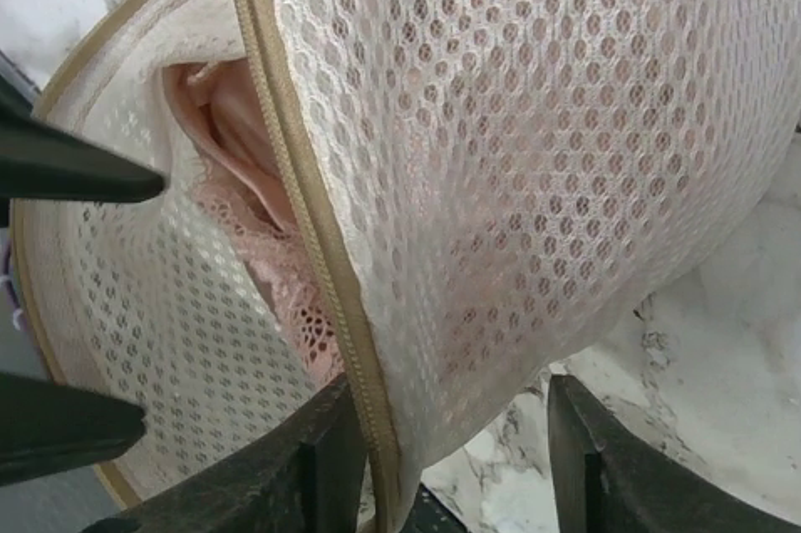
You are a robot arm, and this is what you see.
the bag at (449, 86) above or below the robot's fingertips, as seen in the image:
above
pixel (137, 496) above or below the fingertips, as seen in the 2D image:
below
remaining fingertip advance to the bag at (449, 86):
2 centimetres
